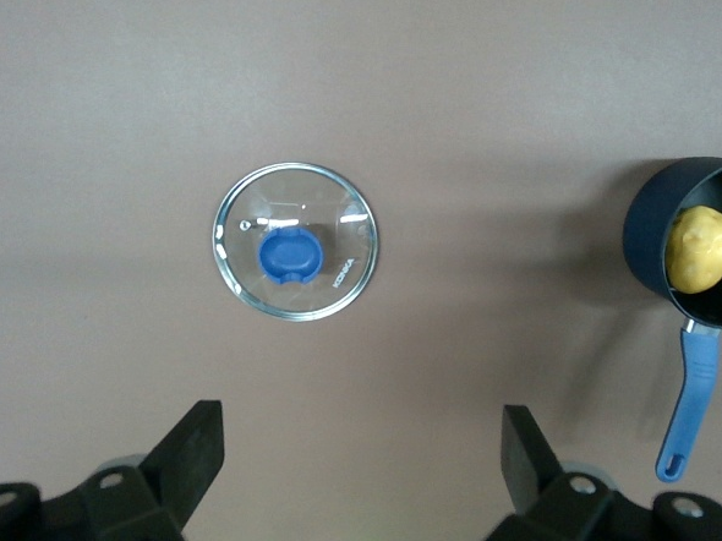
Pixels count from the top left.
Query: I'm trying to aim at the blue knob — tell me the sideways and up/down shift. (Unit: cm)
Result: Shift it 9.0 cm left and 3.5 cm up.
Query: You're trying to reach the blue handle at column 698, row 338. Move left or right?
Result: Right, no doubt.
